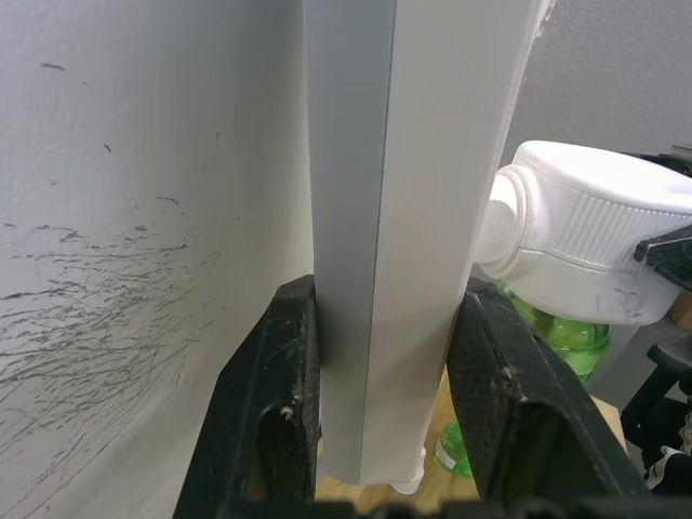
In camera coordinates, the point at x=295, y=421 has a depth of 0.061 m.
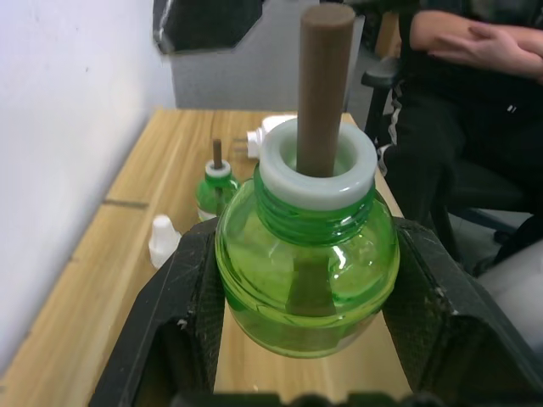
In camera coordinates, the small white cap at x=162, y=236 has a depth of 0.241 m.
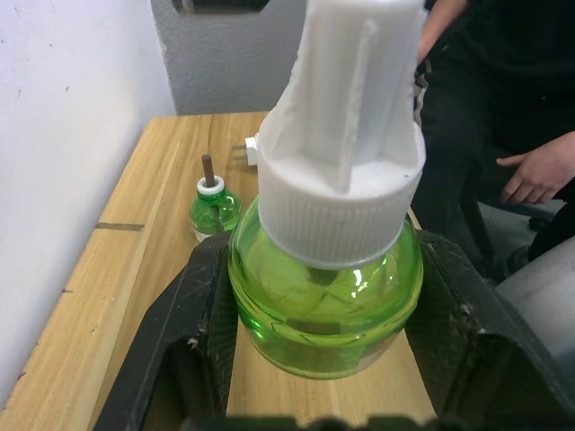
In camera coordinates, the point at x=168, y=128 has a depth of 0.470 m.
